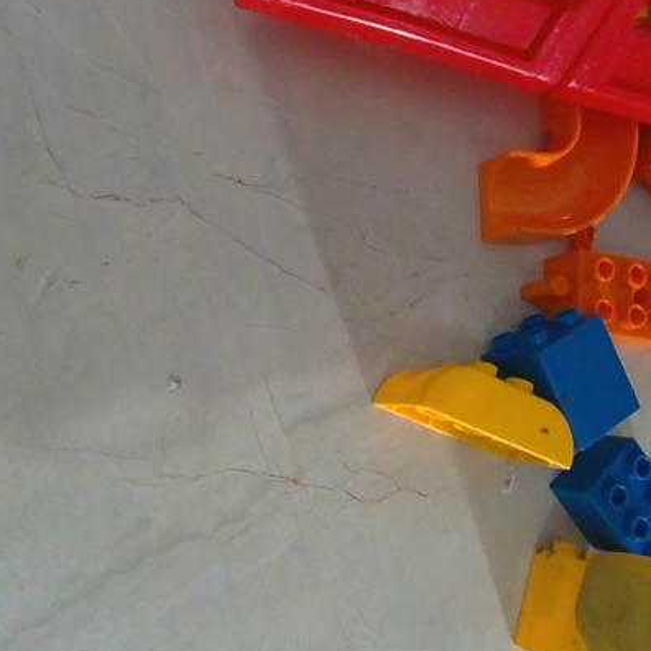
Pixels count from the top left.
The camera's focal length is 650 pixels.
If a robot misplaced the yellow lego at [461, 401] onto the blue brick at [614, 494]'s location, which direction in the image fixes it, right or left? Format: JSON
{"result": "left"}
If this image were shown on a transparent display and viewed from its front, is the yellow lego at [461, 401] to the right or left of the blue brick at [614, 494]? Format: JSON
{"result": "left"}
